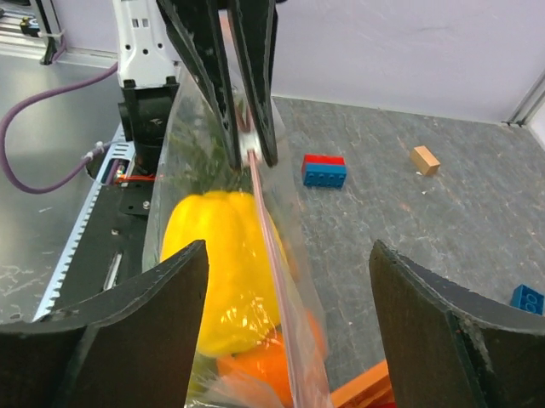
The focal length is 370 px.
Along the viewing direction, how far away is the zipper at pixel <265, 224> (millimetres)? Answer in JSON.
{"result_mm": 150}
In this picture, how far from the camera is the red-and-blue brick at pixel <324, 169> (millimetres)? Answer in JSON.
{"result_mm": 563}
the camera and point <343, 231> less than 1000 mm apart? Answer in JSON.
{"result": true}
Is point <393, 274> more distant from the camera than 200 mm? Answer in JSON.
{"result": false}
Estimate the distance that separates the red-and-blue brick at pixel <324, 169> and point <48, 262>. Answer in millimetres. Answer in JSON.
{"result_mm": 381}
Camera-to-point <493, 251> range (millimetres)? Answer in JSON.
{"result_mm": 537}
Which one is more distant from the lens: point <117, 134> or point <48, 262>? Answer in JSON.
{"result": "point <117, 134>"}
